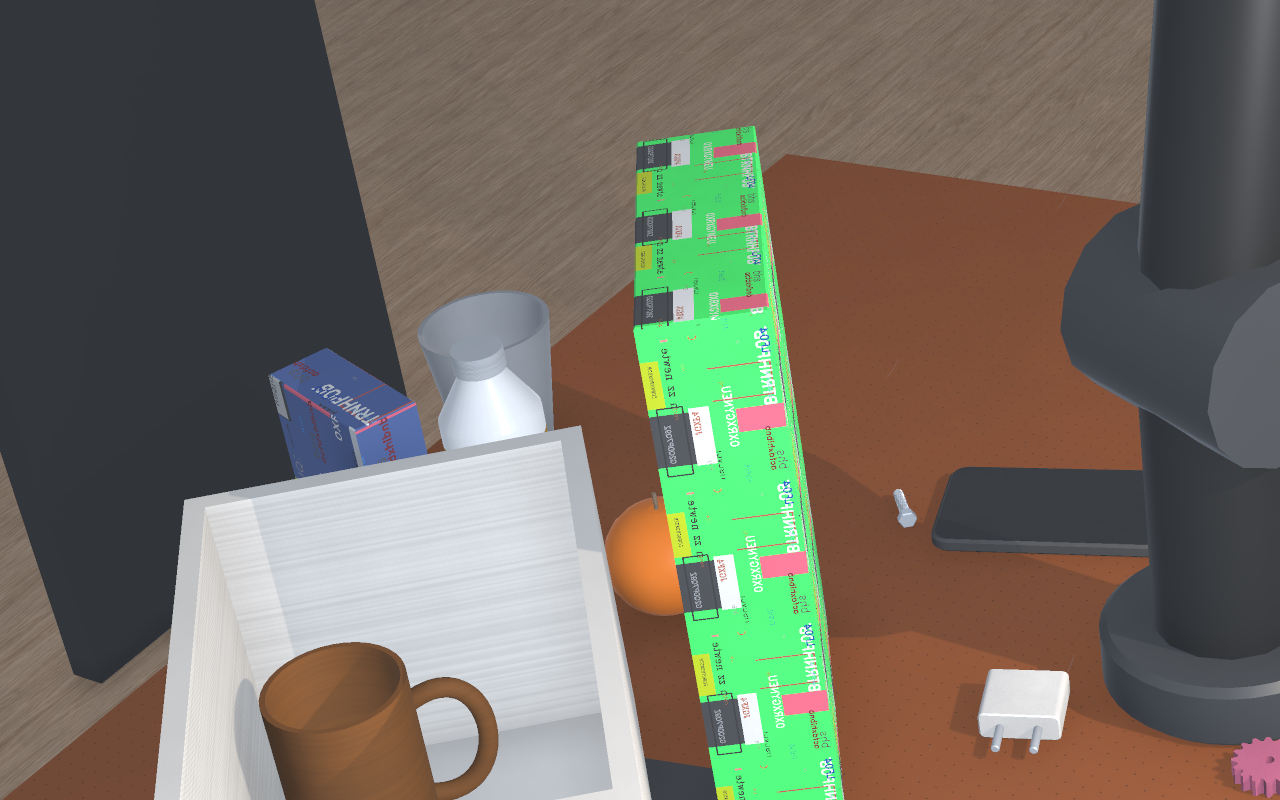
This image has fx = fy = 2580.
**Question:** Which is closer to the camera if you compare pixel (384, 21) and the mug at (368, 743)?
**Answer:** The mug at (368, 743).

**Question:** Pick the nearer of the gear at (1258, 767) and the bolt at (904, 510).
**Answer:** The gear.

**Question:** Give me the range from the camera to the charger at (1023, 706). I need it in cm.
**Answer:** Approx. 128 centimetres.

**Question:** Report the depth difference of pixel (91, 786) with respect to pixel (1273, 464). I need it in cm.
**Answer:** Approx. 19 centimetres.

